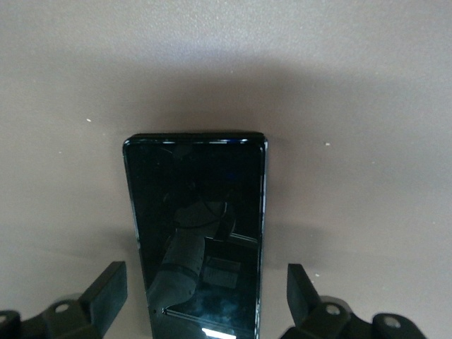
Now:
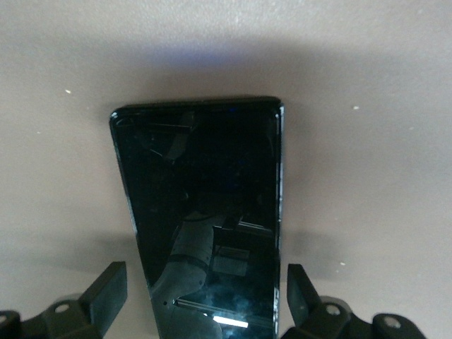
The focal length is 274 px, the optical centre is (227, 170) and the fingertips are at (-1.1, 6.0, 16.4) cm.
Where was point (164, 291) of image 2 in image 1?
[154, 299]
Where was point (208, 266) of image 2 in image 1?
[198, 276]
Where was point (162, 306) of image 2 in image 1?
[152, 314]
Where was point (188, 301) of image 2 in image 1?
[176, 312]
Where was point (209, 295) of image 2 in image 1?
[198, 306]
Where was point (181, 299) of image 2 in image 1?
[169, 309]
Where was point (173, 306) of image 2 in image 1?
[162, 315]
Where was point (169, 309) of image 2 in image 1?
[158, 318]
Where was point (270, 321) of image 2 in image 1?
[252, 334]
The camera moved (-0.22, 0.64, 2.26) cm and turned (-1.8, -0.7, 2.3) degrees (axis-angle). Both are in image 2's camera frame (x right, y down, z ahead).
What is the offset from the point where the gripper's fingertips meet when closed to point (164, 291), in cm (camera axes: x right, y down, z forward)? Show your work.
In image 1: (154, 299)
Lens distortion: small
Without the rotation = (154, 299) rotated by (1.8, 0.7, -2.3) degrees = (164, 291)
Shift in x = 164 - 164 = 0 px, too small to triangulate
Depth ≈ 14.8 cm
Right of the camera = (x - centre x) · depth / focal length = (164 - 227) · 14.8 / 274 = -3.4 cm
Down from the camera = (y - centre y) · depth / focal length = (291 - 170) · 14.8 / 274 = 6.5 cm
From the fingertips = (right, down, depth) - fingertips = (-3.4, 6.5, 14.8) - (-1.1, 6.0, 16.4) = (-2.3, 0.5, -1.6) cm
Between the fingers? maybe
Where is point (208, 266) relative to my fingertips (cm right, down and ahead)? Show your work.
In image 1: (198, 276)
Lens distortion: small
Without the rotation = (198, 276) rotated by (1.8, 0.7, -2.3) degrees = (206, 267)
Shift in x = 206 - 208 = -2 px, too small to triangulate
Depth ≈ 13.8 cm
Right of the camera = (x - centre x) · depth / focal length = (208 - 227) · 13.8 / 274 = -1.0 cm
Down from the camera = (y - centre y) · depth / focal length = (266 - 170) · 13.8 / 274 = 4.8 cm
From the fingertips = (right, down, depth) - fingertips = (-1.0, 4.8, 13.8) - (-1.1, 6.0, 16.4) = (0.1, -1.2, -2.6) cm
Between the fingers? maybe
